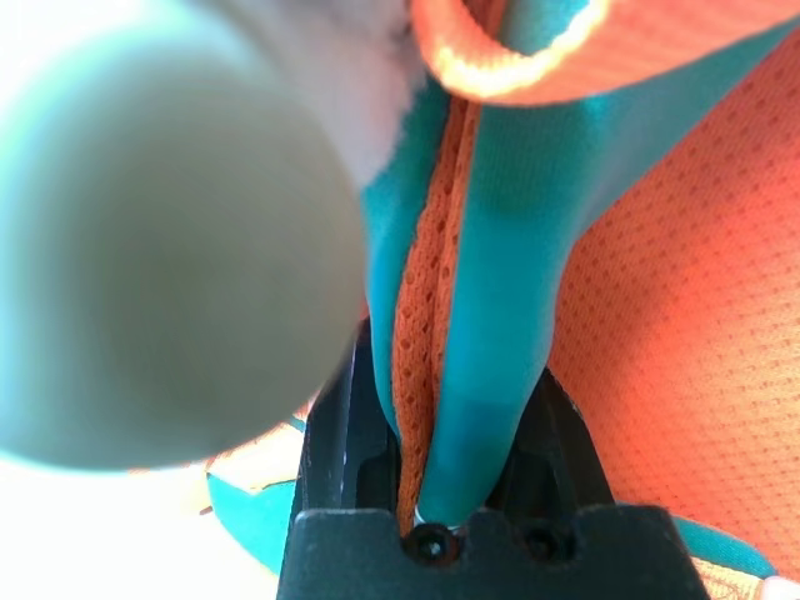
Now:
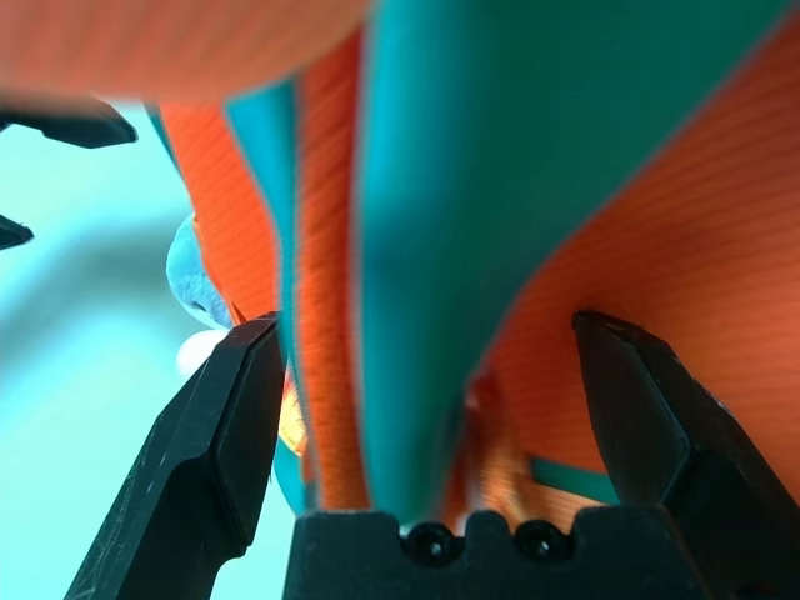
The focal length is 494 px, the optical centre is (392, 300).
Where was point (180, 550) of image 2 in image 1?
on the gripper
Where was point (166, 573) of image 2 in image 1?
on the gripper
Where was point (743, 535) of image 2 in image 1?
on the gripper
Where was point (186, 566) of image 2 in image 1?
on the gripper
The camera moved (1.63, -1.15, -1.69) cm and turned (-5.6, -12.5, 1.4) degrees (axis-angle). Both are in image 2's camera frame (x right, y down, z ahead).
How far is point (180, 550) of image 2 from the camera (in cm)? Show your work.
Match in image 1: it moves with the camera, so can't triangulate
Depth ≈ 7.2 cm
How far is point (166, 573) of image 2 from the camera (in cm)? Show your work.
Match in image 1: it moves with the camera, so can't triangulate
Depth ≈ 6.8 cm
